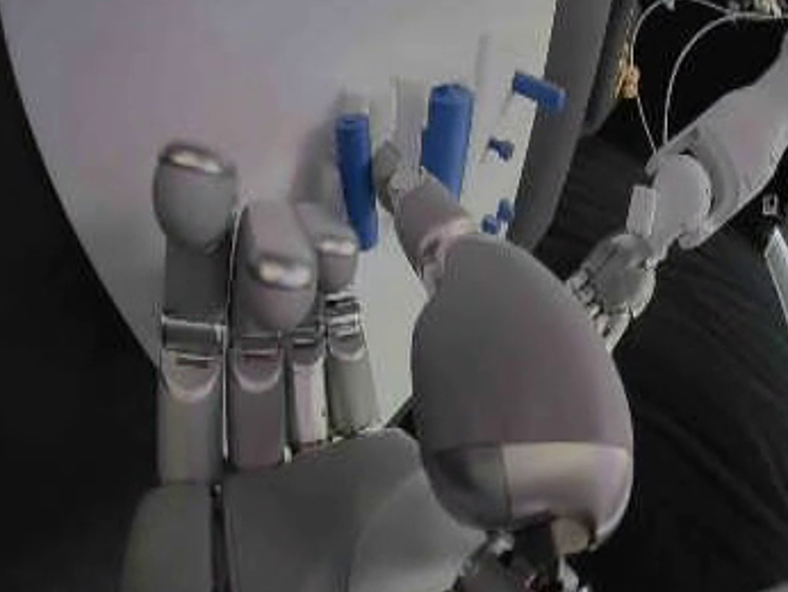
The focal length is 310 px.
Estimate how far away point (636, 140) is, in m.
2.029
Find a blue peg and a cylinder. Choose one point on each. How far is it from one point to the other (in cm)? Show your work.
Blue peg: at (358, 174), depth: about 13.0 cm
Cylinder: at (449, 137), depth: about 14.7 cm
Gap across the image: about 4.9 cm
Depth gap = 14.7 - 13.0 = 1.7 cm
Straight-line distance = sqrt(gap across the image^2 + depth gap^2) = sqrt(4.9^2 + 1.7^2) = 5.2 cm
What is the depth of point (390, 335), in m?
0.257
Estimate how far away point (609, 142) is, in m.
2.253
